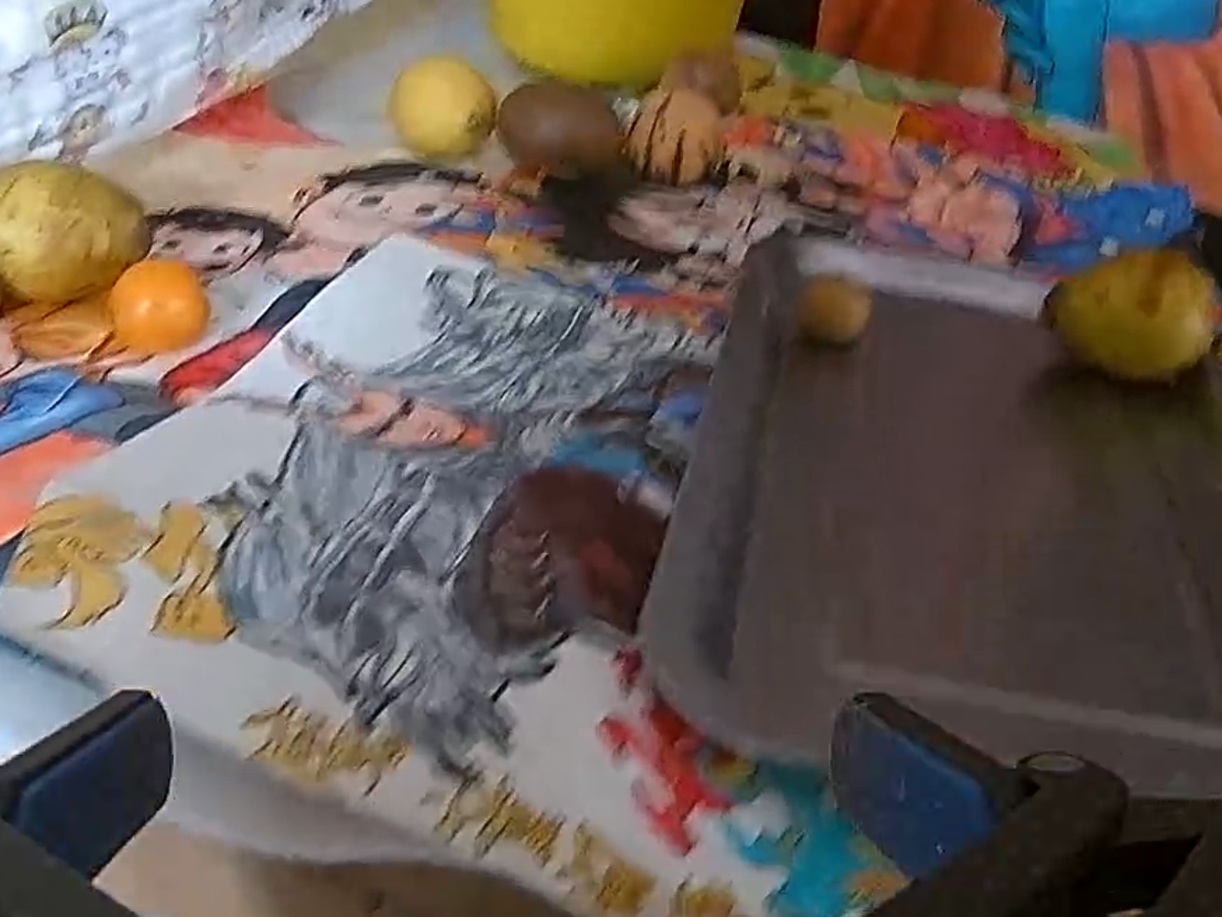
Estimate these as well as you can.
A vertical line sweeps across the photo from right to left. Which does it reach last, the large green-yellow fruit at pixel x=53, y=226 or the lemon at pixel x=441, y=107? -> The large green-yellow fruit.
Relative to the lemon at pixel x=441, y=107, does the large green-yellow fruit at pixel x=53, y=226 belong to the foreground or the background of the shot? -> The foreground.
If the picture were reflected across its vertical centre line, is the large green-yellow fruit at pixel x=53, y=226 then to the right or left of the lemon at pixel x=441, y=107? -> Right.
